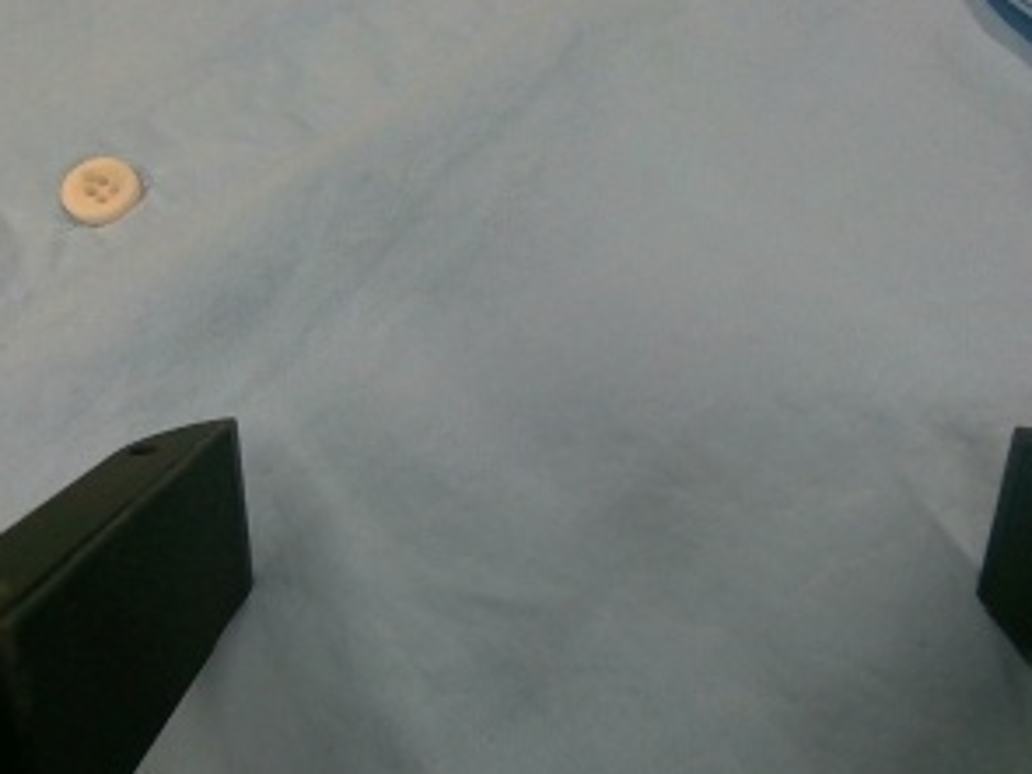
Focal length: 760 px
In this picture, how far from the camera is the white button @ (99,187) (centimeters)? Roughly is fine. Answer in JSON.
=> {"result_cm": 12}
